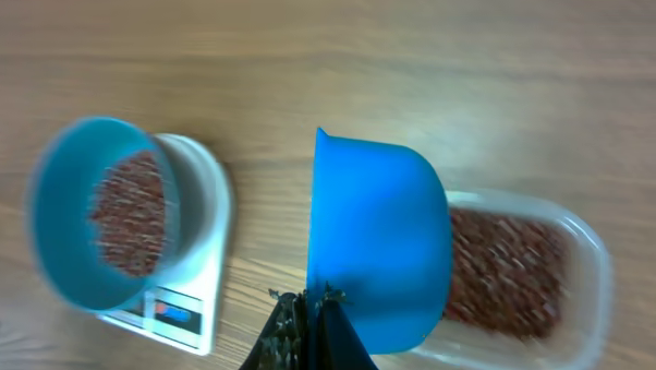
Query: how far is the spot at pixel (591, 165) from the spot at pixel (231, 187) in real life
(in mm)
Result: 328
Query: Which has the lower depth value, the spot at pixel (591, 165) or the spot at pixel (231, 187)?
Result: spot at pixel (591, 165)
Query: How do the spot at pixel (93, 361) and the spot at pixel (533, 275) compare, which is closer to the camera?
Result: spot at pixel (533, 275)
Query: What is the distance between the camera and the spot at pixel (175, 145), in mm?
Result: 342
Query: distance from camera to the spot at pixel (523, 133), in mm?
Result: 303
